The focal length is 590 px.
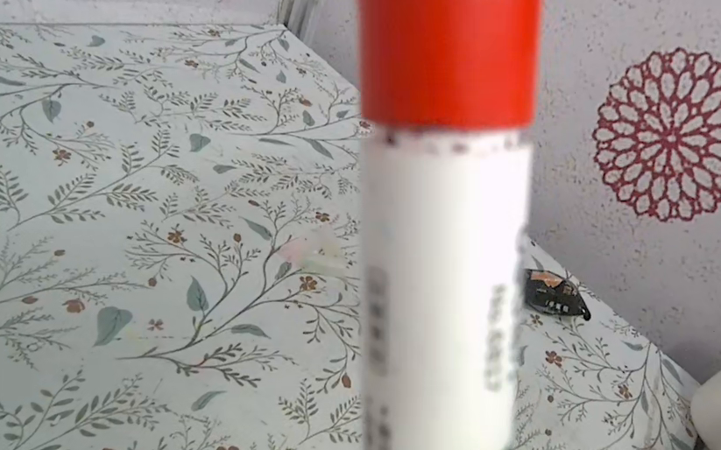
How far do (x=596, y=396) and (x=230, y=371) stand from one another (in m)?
0.321

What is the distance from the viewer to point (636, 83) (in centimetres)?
61.3

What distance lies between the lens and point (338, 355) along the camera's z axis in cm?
44.5

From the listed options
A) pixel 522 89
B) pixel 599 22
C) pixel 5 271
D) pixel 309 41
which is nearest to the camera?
pixel 522 89

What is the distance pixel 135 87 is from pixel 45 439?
368 millimetres

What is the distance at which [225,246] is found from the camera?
49.2 centimetres

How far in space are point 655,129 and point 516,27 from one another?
0.643 metres

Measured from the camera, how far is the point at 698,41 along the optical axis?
1.849 feet

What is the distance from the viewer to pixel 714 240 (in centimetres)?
58.6

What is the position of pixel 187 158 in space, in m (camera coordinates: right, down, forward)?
(-0.151, -0.053, 0.561)

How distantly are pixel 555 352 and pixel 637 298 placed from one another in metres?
0.188

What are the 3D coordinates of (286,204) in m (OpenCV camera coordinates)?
(-0.065, -0.016, 0.561)

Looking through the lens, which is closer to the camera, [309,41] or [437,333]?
[437,333]

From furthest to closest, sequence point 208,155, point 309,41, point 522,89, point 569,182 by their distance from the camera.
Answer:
point 309,41 → point 569,182 → point 208,155 → point 522,89

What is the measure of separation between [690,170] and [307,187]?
399mm

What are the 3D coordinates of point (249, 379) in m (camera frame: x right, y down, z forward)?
(-0.073, 0.098, 0.402)

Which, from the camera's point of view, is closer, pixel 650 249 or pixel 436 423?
pixel 436 423

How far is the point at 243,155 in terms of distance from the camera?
1.952ft

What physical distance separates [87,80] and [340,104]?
27.3 cm

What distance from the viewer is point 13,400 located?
0.345 m

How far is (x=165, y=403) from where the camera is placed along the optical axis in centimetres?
37.1

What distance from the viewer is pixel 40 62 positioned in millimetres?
594
